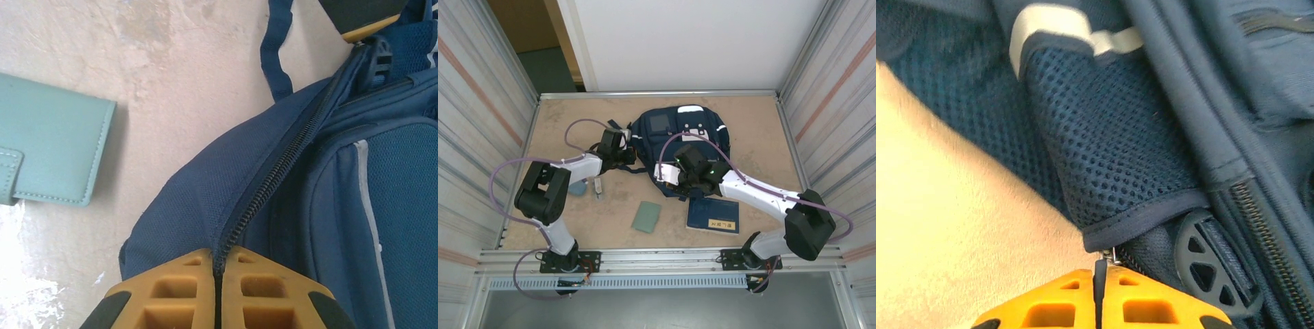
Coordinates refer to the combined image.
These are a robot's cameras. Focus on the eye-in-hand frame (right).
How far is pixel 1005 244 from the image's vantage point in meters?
0.127

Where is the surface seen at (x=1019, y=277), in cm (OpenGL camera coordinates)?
(-3.2, -4.7, -12.6)

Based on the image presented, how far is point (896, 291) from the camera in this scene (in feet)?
0.363

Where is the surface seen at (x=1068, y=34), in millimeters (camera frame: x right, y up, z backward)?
(-8, 41, -95)

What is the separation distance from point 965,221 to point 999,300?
35mm

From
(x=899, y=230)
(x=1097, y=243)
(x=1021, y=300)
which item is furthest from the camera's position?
(x=899, y=230)

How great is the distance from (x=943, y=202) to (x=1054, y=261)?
0.053 meters

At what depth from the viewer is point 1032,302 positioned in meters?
0.070

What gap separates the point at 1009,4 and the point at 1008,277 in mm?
102

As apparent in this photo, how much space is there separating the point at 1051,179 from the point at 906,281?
67 mm

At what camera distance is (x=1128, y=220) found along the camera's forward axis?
90mm

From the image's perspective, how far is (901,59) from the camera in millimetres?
117

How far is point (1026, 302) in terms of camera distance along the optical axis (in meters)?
0.070

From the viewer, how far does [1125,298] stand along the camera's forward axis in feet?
0.233

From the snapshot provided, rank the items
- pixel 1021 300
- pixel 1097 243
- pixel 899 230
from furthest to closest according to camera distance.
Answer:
1. pixel 899 230
2. pixel 1097 243
3. pixel 1021 300

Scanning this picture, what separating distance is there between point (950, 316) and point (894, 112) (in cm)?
8.5

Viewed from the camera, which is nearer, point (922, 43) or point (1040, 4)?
point (1040, 4)

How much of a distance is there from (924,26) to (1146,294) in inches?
4.81

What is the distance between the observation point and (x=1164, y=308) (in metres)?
0.069

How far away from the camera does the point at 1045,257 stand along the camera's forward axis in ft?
0.433

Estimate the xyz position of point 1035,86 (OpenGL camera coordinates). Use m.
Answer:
(-0.018, 0.024, -0.094)

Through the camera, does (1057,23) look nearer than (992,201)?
Yes
